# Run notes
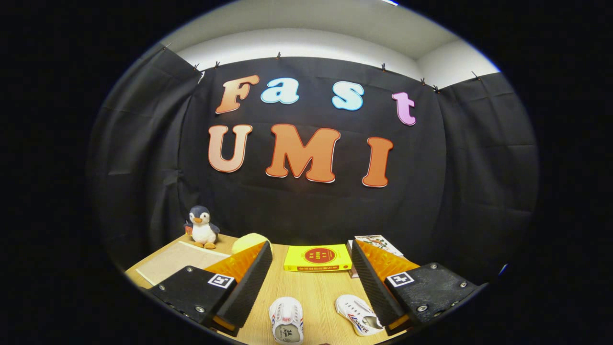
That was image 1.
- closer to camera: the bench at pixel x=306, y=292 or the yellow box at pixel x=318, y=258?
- The bench.
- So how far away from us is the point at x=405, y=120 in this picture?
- 0.790 m.
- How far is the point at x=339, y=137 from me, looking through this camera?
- 0.788 m.
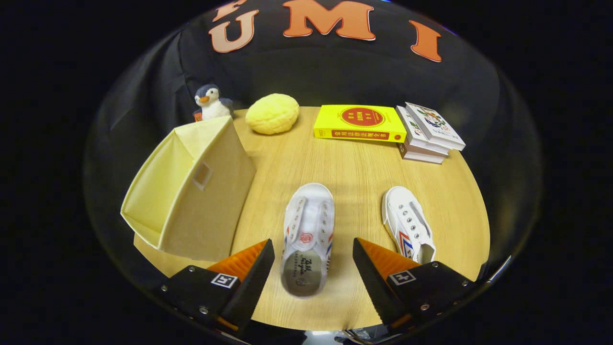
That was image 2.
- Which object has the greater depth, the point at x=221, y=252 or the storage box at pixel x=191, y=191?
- The point at x=221, y=252.
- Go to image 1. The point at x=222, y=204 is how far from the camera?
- 0.821 m.
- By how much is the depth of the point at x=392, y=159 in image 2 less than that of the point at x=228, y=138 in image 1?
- 0.402 m.
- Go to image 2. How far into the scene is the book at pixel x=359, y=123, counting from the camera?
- 0.409 m.
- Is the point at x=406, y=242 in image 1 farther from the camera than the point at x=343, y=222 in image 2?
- Yes.
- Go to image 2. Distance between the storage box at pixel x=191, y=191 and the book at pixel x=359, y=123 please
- 0.435 m.
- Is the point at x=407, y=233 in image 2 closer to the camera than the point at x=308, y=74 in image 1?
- Yes.
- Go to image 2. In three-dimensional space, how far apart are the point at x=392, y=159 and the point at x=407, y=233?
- 0.257 m.
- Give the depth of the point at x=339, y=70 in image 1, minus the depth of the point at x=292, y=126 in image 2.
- 0.267 m.
